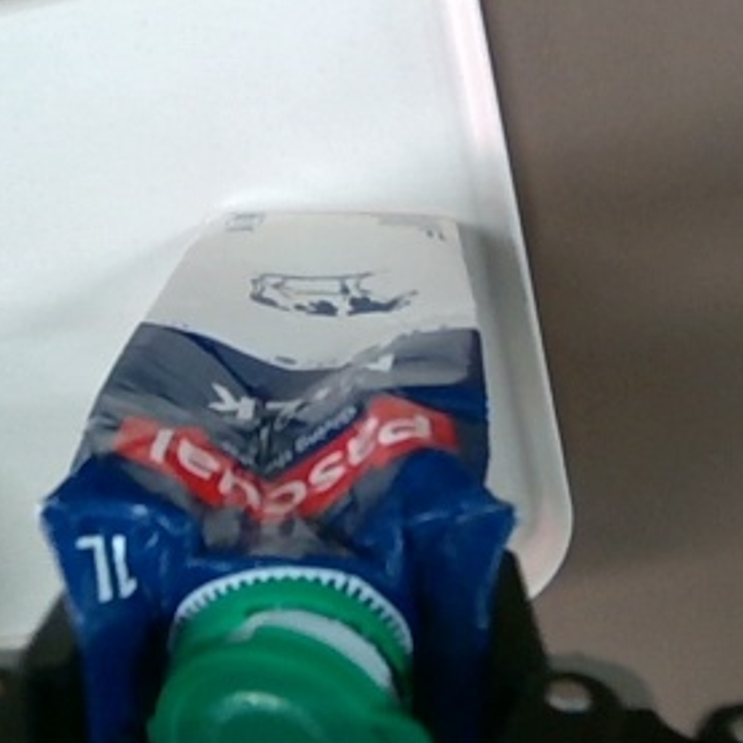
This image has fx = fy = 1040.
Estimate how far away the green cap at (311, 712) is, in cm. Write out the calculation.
Actual size ~ 2.8 cm
Edge pixels: (156, 712), (406, 712)
Size in pixels = 406 - 156 = 250 px
Depth = focal length * actual size / size in pixels = 1040 * 2.8 / 250 = 11.6 cm
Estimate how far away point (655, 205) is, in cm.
30.8
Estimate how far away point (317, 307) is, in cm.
18.8
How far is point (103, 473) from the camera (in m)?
0.125
